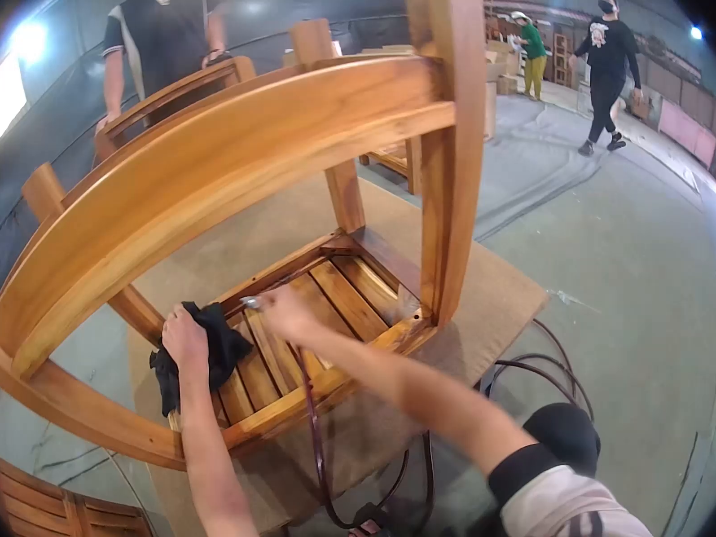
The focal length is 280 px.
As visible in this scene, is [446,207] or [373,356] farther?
[373,356]

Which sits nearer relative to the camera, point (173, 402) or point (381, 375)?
point (381, 375)

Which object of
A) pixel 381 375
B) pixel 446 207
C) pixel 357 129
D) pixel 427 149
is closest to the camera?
pixel 357 129

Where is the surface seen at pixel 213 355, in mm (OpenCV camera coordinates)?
(-245, 145, 405)

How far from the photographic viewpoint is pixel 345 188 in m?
0.49

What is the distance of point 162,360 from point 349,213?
450mm

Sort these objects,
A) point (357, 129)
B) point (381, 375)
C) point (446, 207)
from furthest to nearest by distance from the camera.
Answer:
point (381, 375) > point (446, 207) > point (357, 129)

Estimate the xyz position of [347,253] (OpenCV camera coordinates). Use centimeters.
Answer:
(-2.0, -3.0, 55.5)

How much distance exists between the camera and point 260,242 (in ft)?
2.22

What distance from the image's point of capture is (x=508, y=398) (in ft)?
2.02

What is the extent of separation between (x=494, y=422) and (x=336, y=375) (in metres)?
0.22

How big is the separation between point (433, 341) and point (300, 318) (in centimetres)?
21.1

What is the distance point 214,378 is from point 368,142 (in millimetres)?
429

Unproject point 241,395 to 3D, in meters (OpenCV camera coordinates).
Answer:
(-0.190, 0.204, 0.385)

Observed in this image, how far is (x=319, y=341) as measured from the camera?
1.097ft

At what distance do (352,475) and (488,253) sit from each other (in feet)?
1.57

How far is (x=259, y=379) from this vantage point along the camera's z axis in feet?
1.32

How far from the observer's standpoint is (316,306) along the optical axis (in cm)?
48.6

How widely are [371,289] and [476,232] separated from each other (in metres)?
0.75

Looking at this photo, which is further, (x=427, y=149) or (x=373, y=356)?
(x=373, y=356)

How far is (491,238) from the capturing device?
1054 millimetres

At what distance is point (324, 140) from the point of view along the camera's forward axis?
0.476 feet

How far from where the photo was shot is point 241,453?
320 mm
